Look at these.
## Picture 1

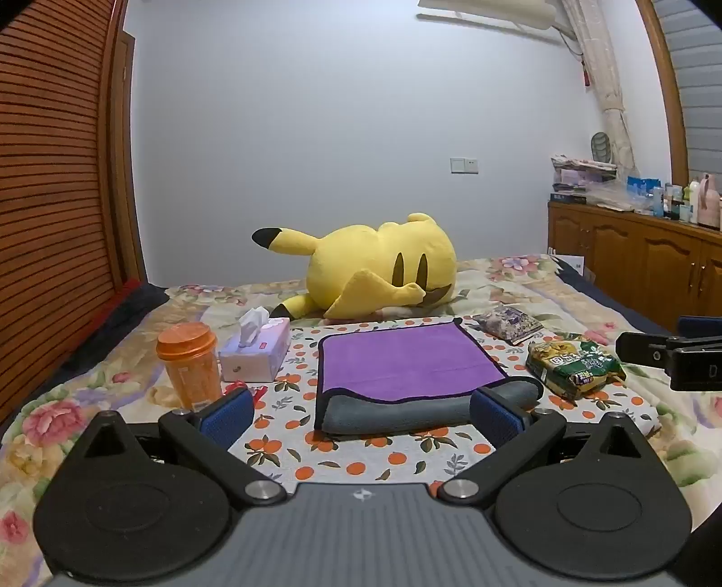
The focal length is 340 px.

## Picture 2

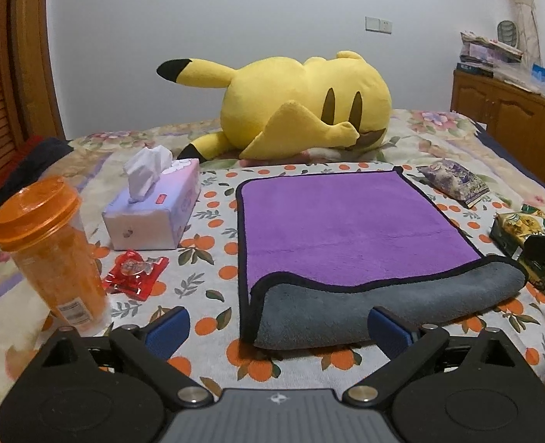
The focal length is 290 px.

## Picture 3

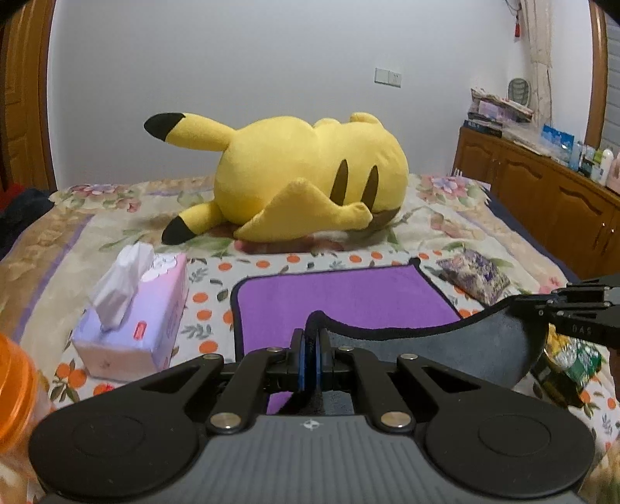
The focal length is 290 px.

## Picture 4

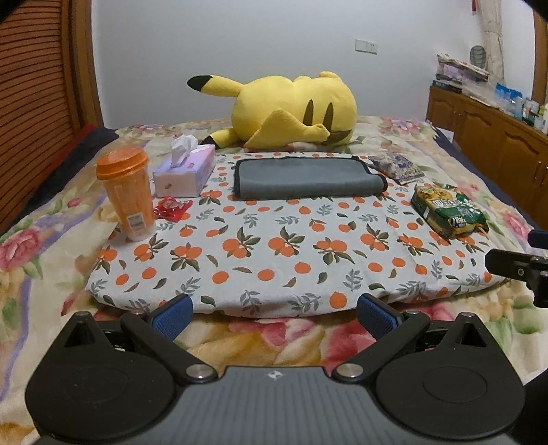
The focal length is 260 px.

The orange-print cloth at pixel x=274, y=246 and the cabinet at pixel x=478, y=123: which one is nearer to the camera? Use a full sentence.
Of the cabinet at pixel x=478, y=123 and the orange-print cloth at pixel x=274, y=246, the one nearer the lens is the orange-print cloth.
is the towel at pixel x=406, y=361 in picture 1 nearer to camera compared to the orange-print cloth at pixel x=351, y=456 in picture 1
No
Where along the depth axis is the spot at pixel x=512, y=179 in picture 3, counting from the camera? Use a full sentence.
The scene depth at the spot at pixel x=512, y=179 in picture 3 is 1254 millimetres.
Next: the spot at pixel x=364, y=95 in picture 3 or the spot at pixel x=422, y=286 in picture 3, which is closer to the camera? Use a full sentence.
The nearer to the camera, of the spot at pixel x=364, y=95 in picture 3 and the spot at pixel x=422, y=286 in picture 3, is the spot at pixel x=422, y=286 in picture 3.
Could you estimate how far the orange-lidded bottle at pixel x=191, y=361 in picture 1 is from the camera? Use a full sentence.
The orange-lidded bottle at pixel x=191, y=361 in picture 1 sits 364 millimetres from the camera.
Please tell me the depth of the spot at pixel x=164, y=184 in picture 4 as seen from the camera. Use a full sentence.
The spot at pixel x=164, y=184 in picture 4 has a depth from the camera of 450 millimetres.
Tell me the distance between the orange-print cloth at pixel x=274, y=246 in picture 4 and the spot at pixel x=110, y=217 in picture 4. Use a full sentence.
In the real scene, the orange-print cloth at pixel x=274, y=246 in picture 4 and the spot at pixel x=110, y=217 in picture 4 are separated by 354 millimetres, point to point.
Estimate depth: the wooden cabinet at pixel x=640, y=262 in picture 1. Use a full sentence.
The image puts the wooden cabinet at pixel x=640, y=262 in picture 1 at a depth of 1137 millimetres.
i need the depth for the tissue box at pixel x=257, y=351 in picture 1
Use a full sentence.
The camera sees the tissue box at pixel x=257, y=351 in picture 1 at a depth of 514 millimetres.
